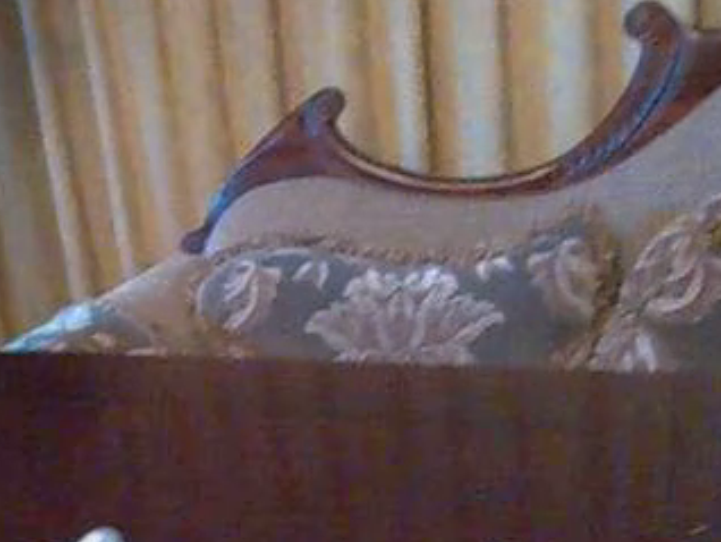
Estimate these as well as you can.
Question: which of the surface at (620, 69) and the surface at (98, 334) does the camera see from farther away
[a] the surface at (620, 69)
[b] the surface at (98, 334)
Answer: a

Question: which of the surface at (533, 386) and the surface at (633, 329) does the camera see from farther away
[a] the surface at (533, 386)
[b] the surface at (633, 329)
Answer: b

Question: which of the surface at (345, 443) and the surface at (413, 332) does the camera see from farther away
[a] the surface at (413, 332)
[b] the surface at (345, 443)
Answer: a

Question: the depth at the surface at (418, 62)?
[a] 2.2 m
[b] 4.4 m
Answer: a

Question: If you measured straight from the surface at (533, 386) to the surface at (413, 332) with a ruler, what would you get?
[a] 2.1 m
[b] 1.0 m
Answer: b

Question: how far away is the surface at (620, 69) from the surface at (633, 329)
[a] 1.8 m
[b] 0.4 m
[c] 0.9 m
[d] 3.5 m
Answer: c

